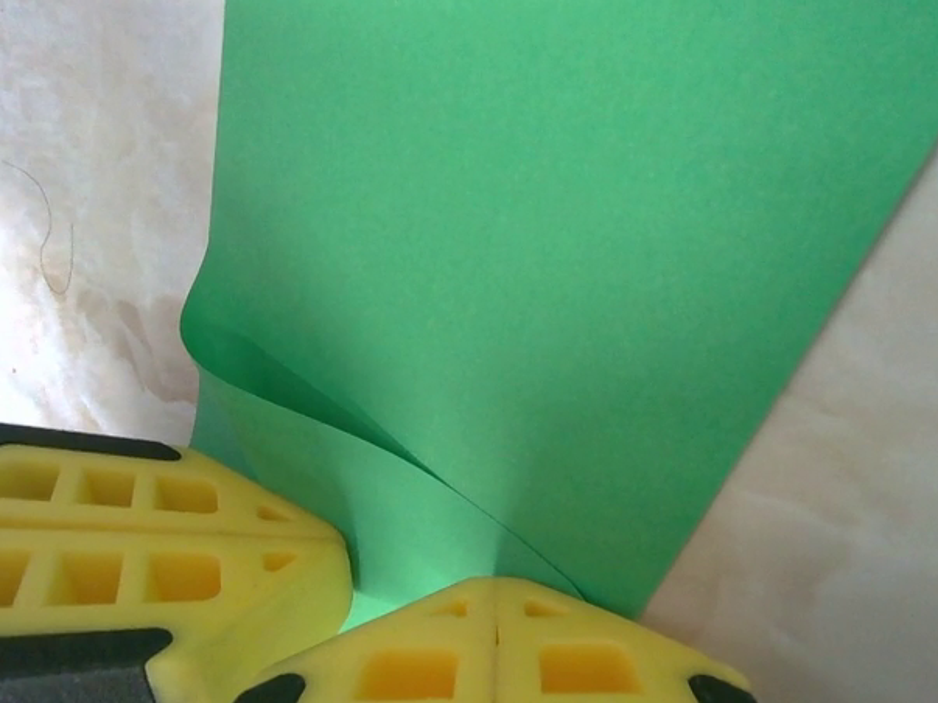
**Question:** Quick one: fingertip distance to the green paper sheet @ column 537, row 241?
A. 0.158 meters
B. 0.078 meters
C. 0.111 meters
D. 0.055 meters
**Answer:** D

